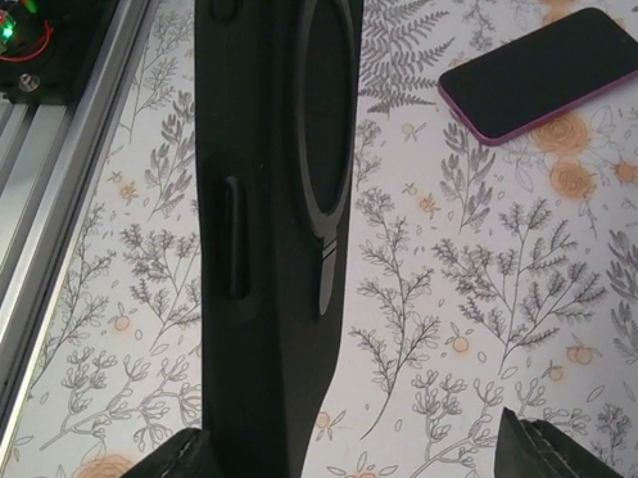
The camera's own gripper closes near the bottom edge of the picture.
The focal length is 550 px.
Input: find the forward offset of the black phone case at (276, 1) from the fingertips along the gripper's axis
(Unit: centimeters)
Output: 1.8 centimeters
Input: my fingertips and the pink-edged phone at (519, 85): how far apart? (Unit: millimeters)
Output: 356 millimeters
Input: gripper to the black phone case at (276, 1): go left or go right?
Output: left
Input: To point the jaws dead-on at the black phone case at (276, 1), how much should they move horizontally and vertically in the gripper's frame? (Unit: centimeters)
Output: left 1.4 centimeters, up 7.1 centimeters
